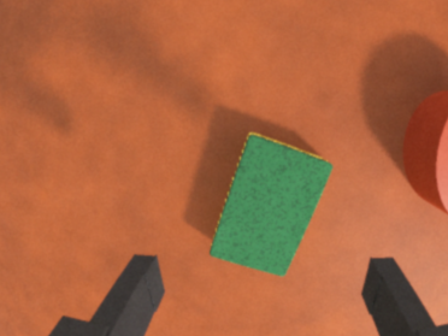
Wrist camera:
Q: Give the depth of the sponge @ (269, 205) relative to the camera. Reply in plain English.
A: From the lens, the sponge @ (269, 205) is about 18.8 cm away.
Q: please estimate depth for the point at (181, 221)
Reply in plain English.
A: The point at (181, 221) has a depth from the camera of 22.3 cm.
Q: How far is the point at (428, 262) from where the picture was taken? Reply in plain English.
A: The camera is separated from the point at (428, 262) by 21.2 cm.
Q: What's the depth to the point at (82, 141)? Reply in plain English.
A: The camera sees the point at (82, 141) at a depth of 21.6 cm.
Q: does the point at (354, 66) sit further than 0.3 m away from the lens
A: nope
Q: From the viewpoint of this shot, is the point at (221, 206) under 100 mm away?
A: nope
